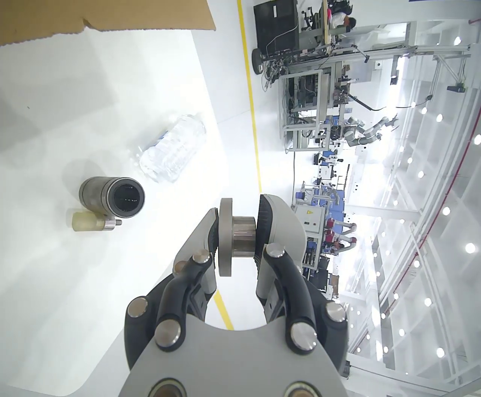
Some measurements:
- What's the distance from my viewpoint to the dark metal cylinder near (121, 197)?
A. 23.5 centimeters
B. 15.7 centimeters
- A
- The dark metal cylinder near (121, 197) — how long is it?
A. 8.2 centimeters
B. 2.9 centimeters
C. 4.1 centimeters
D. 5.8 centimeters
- A
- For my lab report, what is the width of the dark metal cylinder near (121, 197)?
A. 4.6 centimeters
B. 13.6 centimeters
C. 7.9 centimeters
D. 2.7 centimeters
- A
